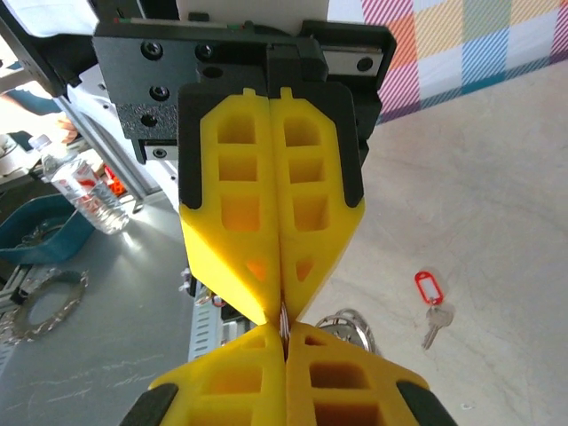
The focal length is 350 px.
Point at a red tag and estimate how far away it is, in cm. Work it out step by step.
Position in the image: (427, 284)
Edges: (420, 272), (437, 304)
Size in pixels = √((437 − 420)² + (304 − 272)²) = 36 px
Real size ≈ 4.5 cm
Depth = focal length × real size ÷ size in pixels = 350 × 4.5 ÷ 36 = 43.8 cm
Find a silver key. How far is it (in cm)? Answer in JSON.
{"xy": [438, 317], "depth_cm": 38.8}
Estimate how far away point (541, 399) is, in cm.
30.7
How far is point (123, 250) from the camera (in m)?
0.674
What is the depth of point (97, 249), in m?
0.707
